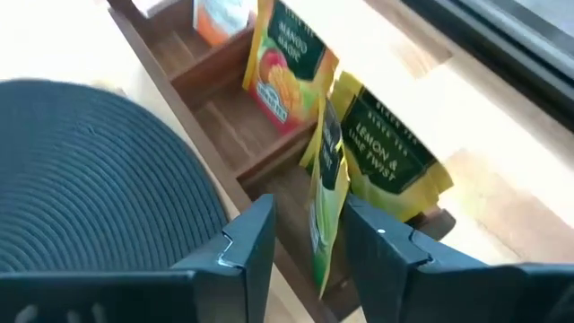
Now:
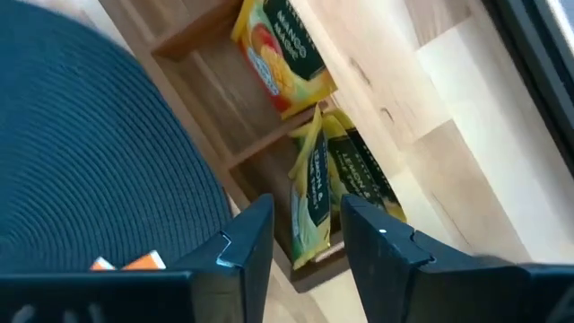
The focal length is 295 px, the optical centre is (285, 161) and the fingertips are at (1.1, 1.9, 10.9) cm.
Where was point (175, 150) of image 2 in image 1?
[184, 192]
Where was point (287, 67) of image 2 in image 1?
[292, 76]
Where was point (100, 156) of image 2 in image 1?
[104, 205]
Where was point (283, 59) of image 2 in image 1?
[288, 69]
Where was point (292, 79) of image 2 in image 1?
[298, 87]
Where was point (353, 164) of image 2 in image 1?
[370, 132]
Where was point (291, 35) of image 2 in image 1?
[292, 37]
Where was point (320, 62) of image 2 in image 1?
[320, 45]
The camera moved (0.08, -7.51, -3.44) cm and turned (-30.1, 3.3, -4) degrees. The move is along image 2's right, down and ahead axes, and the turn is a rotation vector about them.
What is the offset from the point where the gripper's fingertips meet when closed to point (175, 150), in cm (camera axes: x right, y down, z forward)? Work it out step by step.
Same point in image 1: (184, 192)
Lens distortion: small
With the camera's turn undone = (184, 192) rotated by (30.1, -3.3, 4) degrees = (157, 19)
Parallax in y = 19 - 150 = -131 px
Pixels from centre = 19 - 161 = -142 px
Depth = (focal length × move down - pixels from centre × move ahead) / parallax = (295 × (-7.51) - (-142) × (-3.44)) / (-131) = (-2215.45 - 488.48) / (-131) = -2703.93 / (-131) = 20.6 cm
Right of the camera = (x - centre x) × depth / focal length = (175 - 285) × 20.6 / 295 = -7.7 cm
Down from the camera = (y - centre y) × depth / focal length = (150 - 161) × 20.6 / 295 = -0.8 cm
From the fingertips = (right, down, depth) - fingertips = (-7.7, -0.8, 20.6) - (1.1, 1.9, 10.9) = (-8.8, -2.7, 9.7) cm
Between the fingers? no
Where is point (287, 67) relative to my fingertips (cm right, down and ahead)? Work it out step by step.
Same point in image 1: (292, 76)
Lens distortion: small
With the camera's turn undone = (292, 76) rotated by (30.1, -3.3, 4) degrees = (289, -146)
Parallax in y = -146 - 67 = -213 px
Pixels from centre = -146 - 161 = -307 px
Depth = (focal length × move down - pixels from centre × move ahead) / parallax = (295 × (-7.51) - (-307) × (-3.44)) / (-213) = (-2215.45 - 1056.08) / (-213) = -3271.53 / (-213) = 15.4 cm
Right of the camera = (x - centre x) × depth / focal length = (287 - 285) × 15.4 / 295 = 0.1 cm
Down from the camera = (y - centre y) × depth / focal length = (67 - 161) × 15.4 / 295 = -4.9 cm
From the fingertips = (right, down, depth) - fingertips = (0.1, -4.9, 15.4) - (1.1, 1.9, 10.9) = (-1.0, -6.8, 4.5) cm
Between the fingers? no
